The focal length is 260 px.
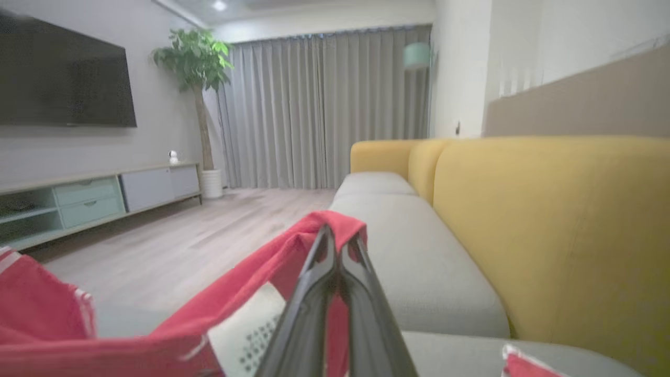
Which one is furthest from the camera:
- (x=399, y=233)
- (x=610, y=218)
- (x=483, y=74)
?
(x=483, y=74)

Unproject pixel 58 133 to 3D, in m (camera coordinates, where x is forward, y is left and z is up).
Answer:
(1.840, 2.084, 0.574)

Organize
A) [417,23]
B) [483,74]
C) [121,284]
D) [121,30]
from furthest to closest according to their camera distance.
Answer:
1. [417,23]
2. [121,30]
3. [483,74]
4. [121,284]

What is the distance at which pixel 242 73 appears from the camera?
11.903 ft

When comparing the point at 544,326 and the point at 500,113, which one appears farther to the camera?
the point at 500,113

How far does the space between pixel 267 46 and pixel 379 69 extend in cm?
157.5

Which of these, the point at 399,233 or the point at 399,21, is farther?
the point at 399,21

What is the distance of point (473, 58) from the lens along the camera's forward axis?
1.711 meters

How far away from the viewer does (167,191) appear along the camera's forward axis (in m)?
2.457

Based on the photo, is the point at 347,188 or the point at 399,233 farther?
the point at 347,188

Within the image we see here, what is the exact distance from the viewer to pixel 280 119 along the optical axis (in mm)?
3694

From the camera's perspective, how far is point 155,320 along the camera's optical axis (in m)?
0.466

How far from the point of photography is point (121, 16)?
7.439 feet

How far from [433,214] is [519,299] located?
61.3cm

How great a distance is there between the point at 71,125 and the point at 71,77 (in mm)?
364

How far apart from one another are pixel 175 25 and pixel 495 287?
3981mm

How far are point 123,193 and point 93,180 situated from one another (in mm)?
242

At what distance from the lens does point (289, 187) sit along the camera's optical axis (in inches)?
153.46

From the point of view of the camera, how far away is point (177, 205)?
2.978 meters

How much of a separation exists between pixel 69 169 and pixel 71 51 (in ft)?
2.945

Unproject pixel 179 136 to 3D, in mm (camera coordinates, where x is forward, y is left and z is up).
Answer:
(3053, 1869, 868)

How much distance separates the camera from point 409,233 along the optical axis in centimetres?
89.0

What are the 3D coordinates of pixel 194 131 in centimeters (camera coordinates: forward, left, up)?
(330.1, 182.1, 101.1)
